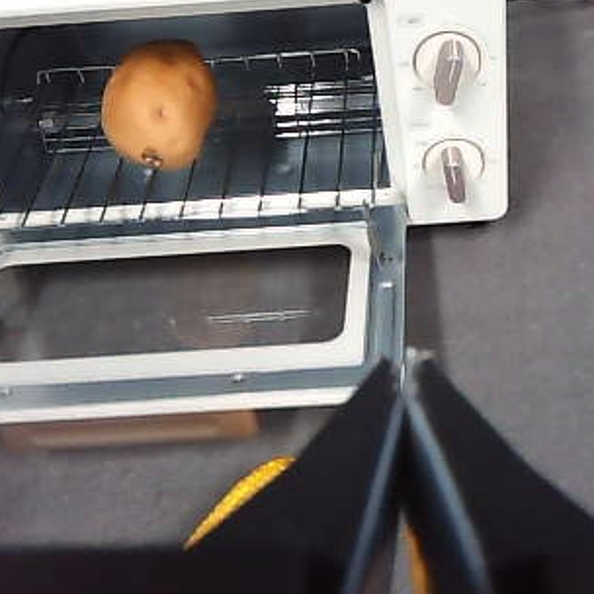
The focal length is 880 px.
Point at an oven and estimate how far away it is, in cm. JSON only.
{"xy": [108, 284], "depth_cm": 58.8}
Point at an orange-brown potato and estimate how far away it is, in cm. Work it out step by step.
Pixel: (159, 98)
Opposite edges: (102, 105), (215, 105)
Apparent span = 215 − 102 = 113 px
Actual span ≈ 6.5 cm
Distance = focal length × actual span / apparent span = 880 × 6.5 / 113 = 50.6 cm
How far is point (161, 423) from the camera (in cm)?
50.7
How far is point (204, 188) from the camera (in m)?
0.581
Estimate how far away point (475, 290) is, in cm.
56.1
